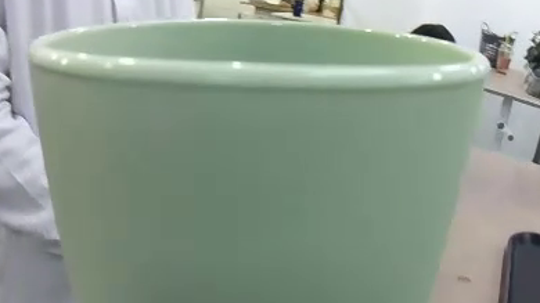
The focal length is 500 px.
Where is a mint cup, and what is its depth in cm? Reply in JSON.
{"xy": [255, 173], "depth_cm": 5.6}
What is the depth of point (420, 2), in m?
3.162
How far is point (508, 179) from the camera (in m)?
0.834
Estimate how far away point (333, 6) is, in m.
4.307
